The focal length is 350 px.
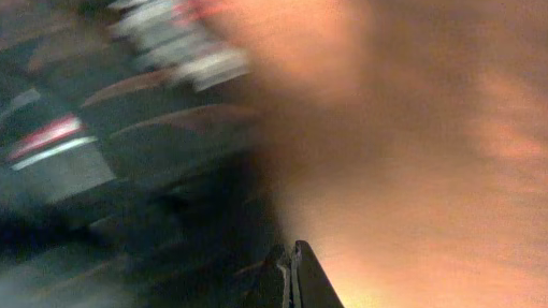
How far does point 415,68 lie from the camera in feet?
0.437

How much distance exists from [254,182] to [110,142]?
0.181ft

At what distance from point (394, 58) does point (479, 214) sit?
0.239 feet

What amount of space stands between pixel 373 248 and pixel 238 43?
9.6 centimetres

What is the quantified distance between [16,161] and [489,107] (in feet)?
0.594

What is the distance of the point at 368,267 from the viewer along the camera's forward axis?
14.0 centimetres

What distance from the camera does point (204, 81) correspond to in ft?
0.427

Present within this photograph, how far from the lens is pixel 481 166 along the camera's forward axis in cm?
13.8

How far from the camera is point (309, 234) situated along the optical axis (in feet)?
0.453

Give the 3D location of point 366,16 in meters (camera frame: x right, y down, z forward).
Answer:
(0.036, -0.053, 0.131)

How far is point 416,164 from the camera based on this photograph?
0.137 meters

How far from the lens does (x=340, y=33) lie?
13.1 cm

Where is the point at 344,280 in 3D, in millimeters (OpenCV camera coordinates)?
(28, 51, 140)

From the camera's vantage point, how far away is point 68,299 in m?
0.134

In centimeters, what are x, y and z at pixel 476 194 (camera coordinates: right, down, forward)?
(8.3, 1.7, 13.9)

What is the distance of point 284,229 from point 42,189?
0.090 m

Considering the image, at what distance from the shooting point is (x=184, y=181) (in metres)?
0.133

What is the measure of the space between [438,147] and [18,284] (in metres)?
0.167
